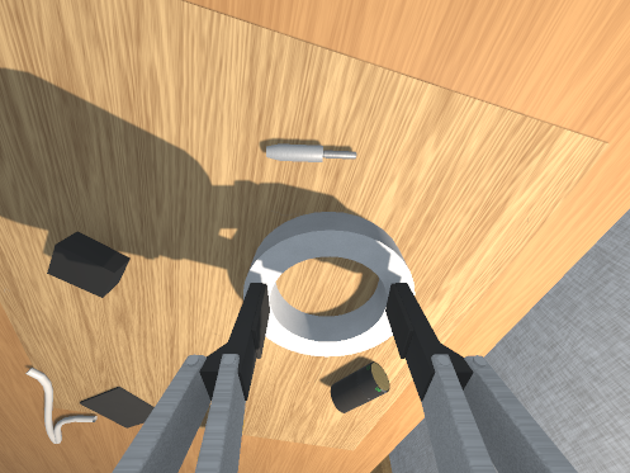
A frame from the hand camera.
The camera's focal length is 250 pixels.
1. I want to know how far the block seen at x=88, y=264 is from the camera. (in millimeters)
Depth: 160 millimeters.
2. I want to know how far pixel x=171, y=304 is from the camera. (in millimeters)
Depth: 200 millimeters.
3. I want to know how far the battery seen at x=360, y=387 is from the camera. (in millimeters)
Depth: 220 millimeters.
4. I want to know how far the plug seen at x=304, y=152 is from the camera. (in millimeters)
Depth: 132 millimeters.
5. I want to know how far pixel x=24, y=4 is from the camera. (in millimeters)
Depth: 110 millimeters.
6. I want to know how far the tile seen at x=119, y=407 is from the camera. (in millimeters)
Depth: 278 millimeters.
